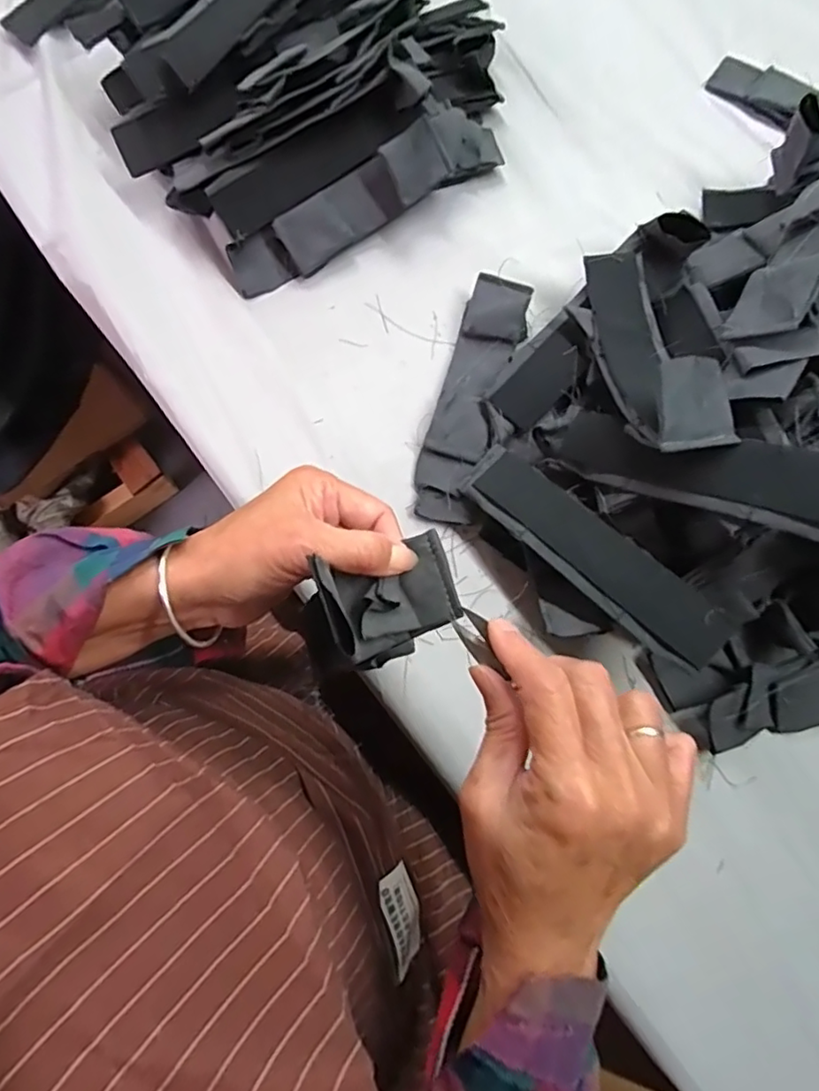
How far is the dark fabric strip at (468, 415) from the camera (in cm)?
44.7
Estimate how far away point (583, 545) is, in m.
0.380
